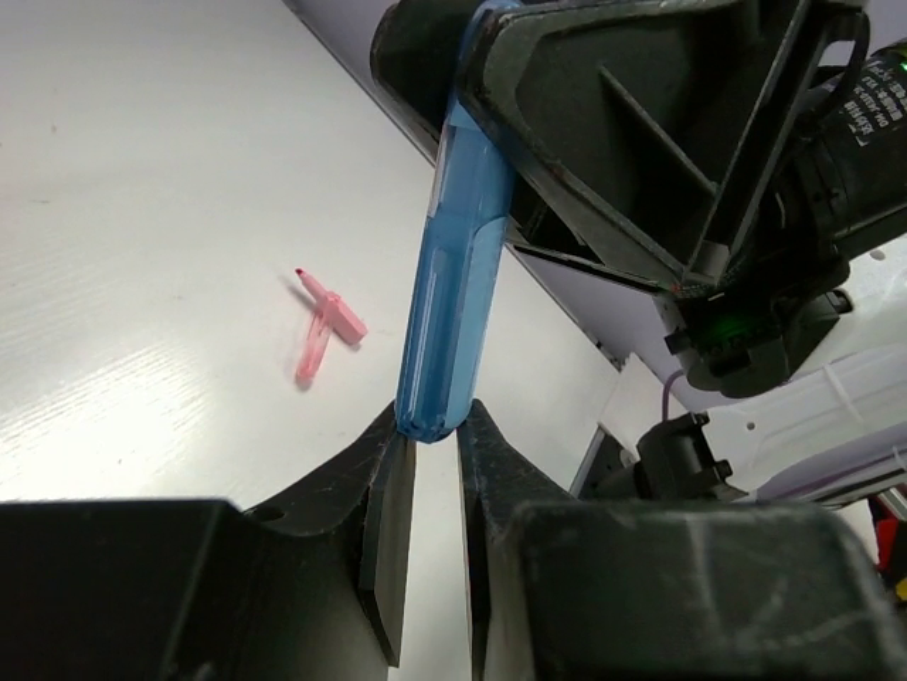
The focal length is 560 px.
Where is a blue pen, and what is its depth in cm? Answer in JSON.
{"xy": [474, 178], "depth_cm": 10.1}
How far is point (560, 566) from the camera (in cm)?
3.2
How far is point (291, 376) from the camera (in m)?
0.427
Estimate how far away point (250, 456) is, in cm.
37.2
